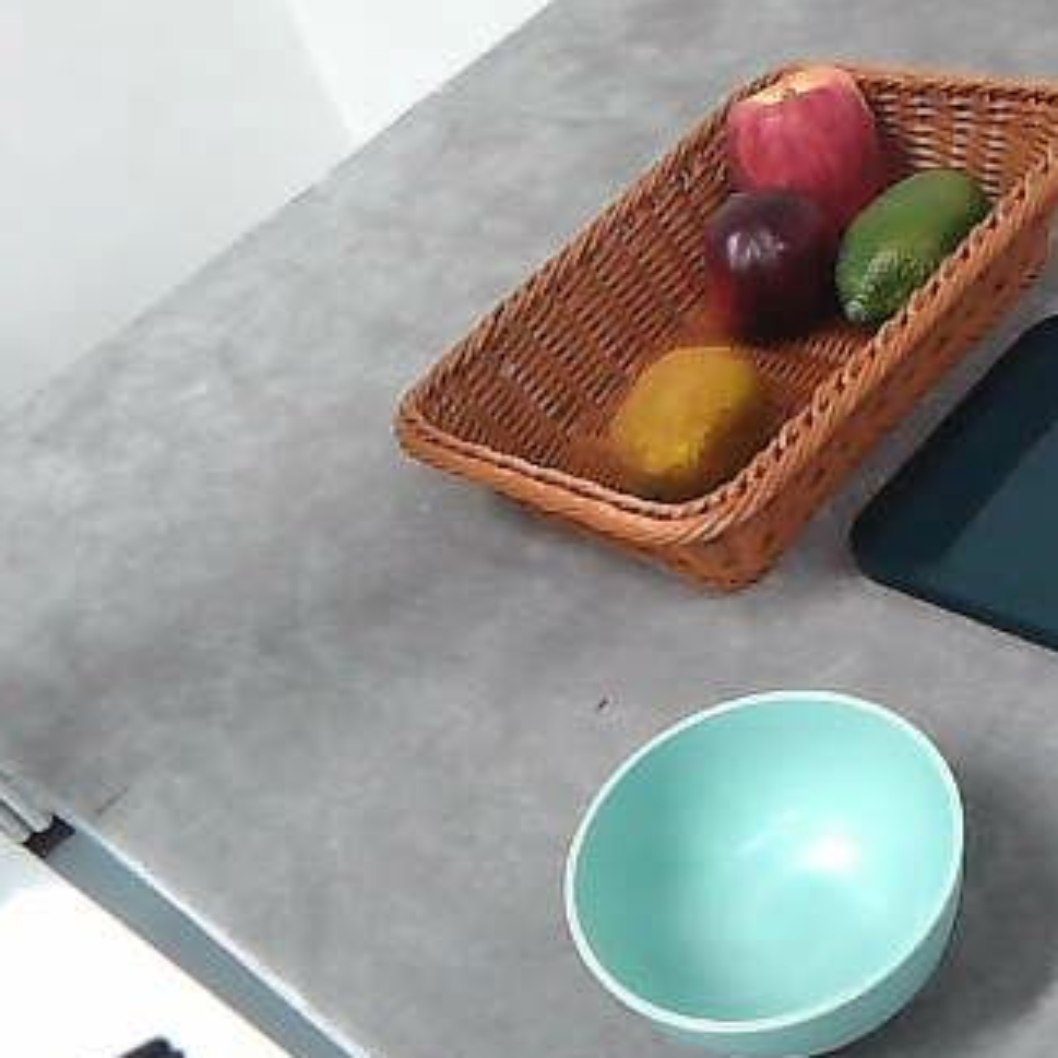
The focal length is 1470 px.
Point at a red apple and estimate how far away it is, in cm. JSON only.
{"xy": [804, 139], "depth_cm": 65.0}
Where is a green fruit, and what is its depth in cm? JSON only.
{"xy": [895, 240], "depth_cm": 60.3}
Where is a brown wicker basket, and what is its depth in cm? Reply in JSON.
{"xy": [512, 411], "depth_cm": 65.0}
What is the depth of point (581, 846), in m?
0.442
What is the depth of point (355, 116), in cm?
158.3
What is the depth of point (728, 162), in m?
0.694
